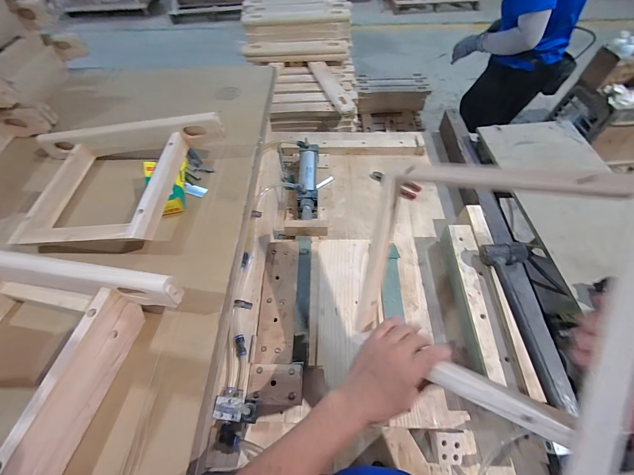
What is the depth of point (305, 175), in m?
0.816
